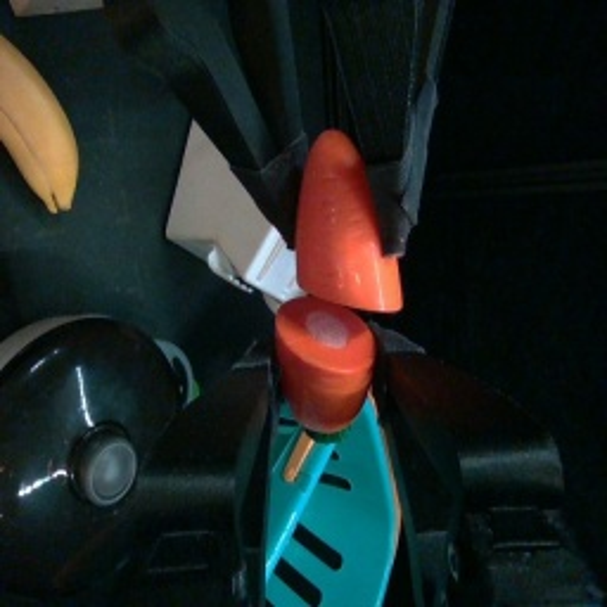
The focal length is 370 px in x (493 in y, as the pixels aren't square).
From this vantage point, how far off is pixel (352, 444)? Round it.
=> About 39 cm
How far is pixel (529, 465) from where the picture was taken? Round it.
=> About 7 cm
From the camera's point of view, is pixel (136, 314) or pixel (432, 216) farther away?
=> Pixel (432, 216)
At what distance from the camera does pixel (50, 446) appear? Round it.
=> About 19 cm
